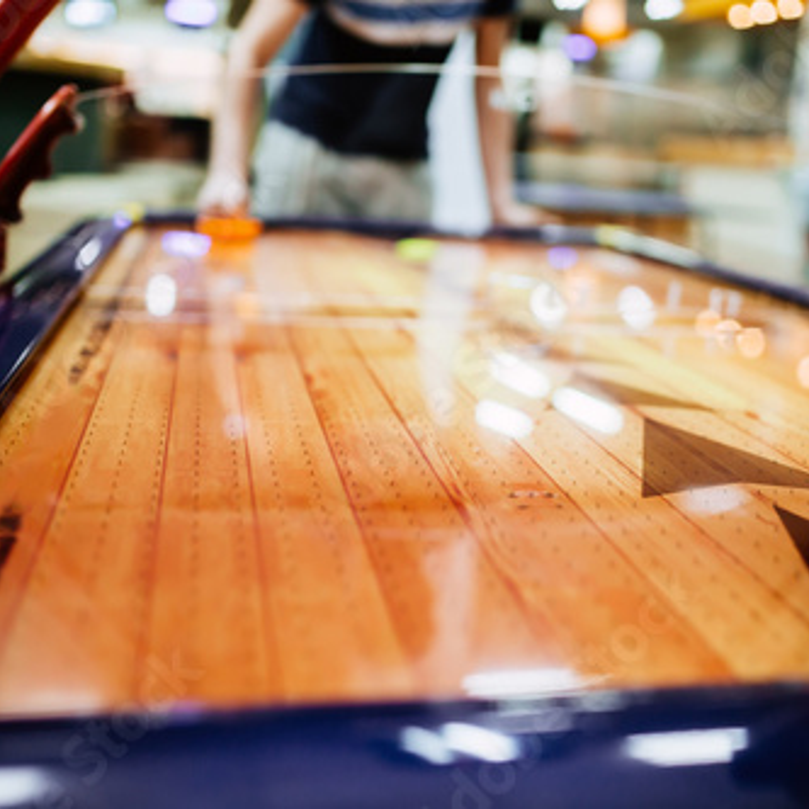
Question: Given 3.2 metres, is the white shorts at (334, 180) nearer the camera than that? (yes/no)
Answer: yes

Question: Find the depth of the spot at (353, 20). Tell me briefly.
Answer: Estimated at 2.16 metres.

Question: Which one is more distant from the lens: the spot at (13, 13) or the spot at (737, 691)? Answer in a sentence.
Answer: My answer is the spot at (13, 13).

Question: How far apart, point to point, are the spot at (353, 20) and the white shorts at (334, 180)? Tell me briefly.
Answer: roughly 0.35 metres

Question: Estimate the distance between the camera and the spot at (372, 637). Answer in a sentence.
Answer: I'd estimate 0.74 metres.

